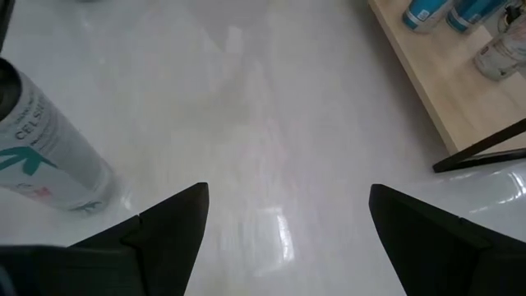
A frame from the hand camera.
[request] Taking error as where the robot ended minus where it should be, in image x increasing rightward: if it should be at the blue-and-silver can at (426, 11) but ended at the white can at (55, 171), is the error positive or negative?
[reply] negative
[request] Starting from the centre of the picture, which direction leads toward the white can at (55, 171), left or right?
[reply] left
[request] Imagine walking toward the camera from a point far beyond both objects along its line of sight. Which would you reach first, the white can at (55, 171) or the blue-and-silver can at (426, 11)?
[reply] the blue-and-silver can
